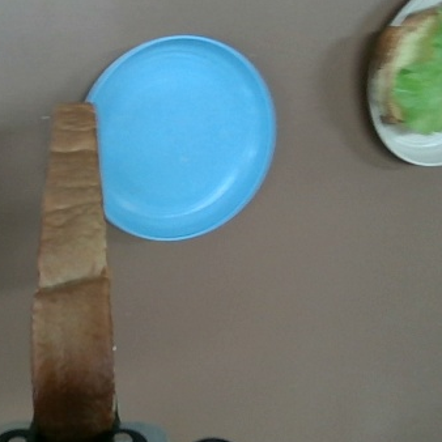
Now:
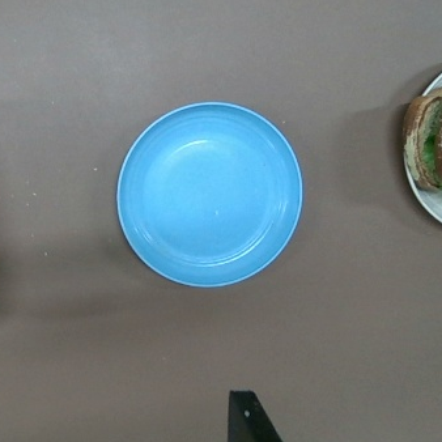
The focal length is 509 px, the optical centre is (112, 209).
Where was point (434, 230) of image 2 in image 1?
[390, 164]
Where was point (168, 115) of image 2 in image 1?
[132, 52]
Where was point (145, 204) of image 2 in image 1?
[106, 155]
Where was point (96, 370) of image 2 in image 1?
hidden
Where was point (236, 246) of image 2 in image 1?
[202, 193]
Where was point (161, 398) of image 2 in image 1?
[127, 353]
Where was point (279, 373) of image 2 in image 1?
[241, 314]
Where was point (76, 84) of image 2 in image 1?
[17, 13]
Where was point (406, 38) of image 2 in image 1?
out of view
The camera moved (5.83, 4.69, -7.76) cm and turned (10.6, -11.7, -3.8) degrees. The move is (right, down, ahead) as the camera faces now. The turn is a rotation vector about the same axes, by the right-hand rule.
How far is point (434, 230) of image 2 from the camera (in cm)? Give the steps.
Match in image 1: (390, 164)
Lens distortion: small
With the camera's turn undone = (390, 164) rotated by (-10.6, 11.7, 3.8) degrees = (546, 284)
Parallax in x = 546 - 434 = 112 px
Pixels from centre = 546 - 112 = 434 px
Depth = (focal length · move right - pixels from centre · move ahead) / parallax = (509 · 5.83 - 434 · (-7.76)) / 112 = (2967.47 - (-3367.84)) / 112 = 6335.31 / 112 = 56.6 cm
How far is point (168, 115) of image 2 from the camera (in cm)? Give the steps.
Match in image 1: (132, 52)
Lens distortion: small
With the camera's turn undone = (132, 52) rotated by (-10.6, 11.7, 3.8) degrees = (243, 153)
Parallax in x = 243 - 168 = 75 px
Pixels from centre = 243 - 112 = 131 px
Depth = (focal length · move right - pixels from centre · move ahead) / parallax = (509 · 5.83 - 131 · (-7.76)) / 75 = (2967.47 - (-1016.56)) / 75 = 3984.03 / 75 = 53.1 cm
